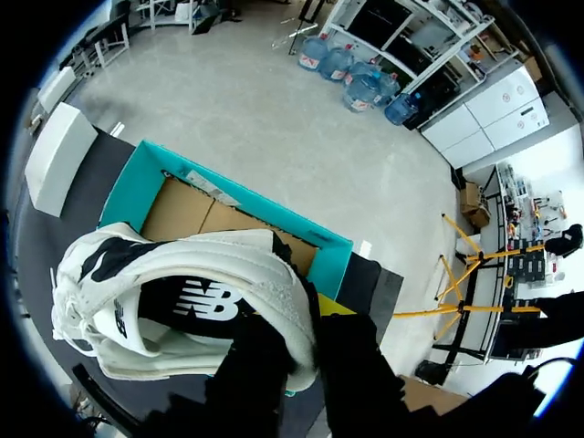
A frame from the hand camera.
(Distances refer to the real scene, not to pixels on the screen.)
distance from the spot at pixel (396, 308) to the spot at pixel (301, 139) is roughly 159 cm
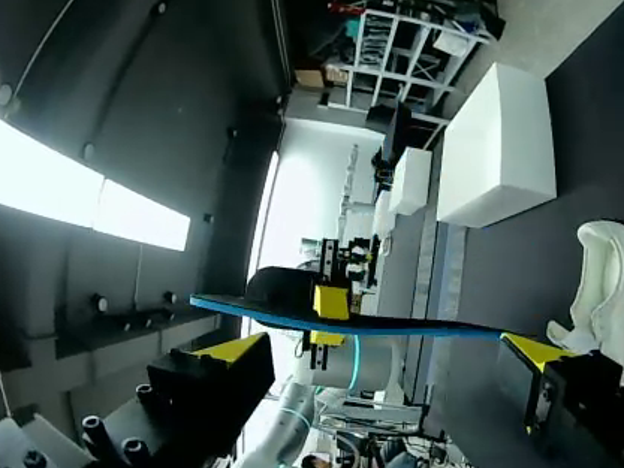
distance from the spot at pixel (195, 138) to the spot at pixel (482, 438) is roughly 435 cm
